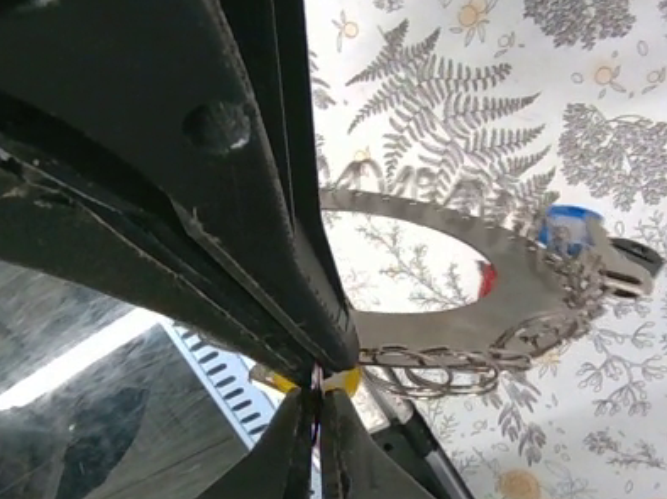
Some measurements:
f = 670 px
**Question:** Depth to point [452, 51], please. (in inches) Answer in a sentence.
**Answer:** Looking through the camera, point [452, 51] is about 15.2 in away.

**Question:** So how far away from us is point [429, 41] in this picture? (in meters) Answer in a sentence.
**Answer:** The camera sees point [429, 41] at a depth of 0.387 m.

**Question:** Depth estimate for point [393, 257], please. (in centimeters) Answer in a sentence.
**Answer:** The distance between the lens and point [393, 257] is 43.1 cm.

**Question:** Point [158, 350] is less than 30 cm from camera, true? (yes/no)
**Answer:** No

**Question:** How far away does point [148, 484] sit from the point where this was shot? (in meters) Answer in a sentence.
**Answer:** Seen from the camera, point [148, 484] lies at a depth of 0.534 m.

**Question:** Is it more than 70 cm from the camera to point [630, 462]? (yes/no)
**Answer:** No

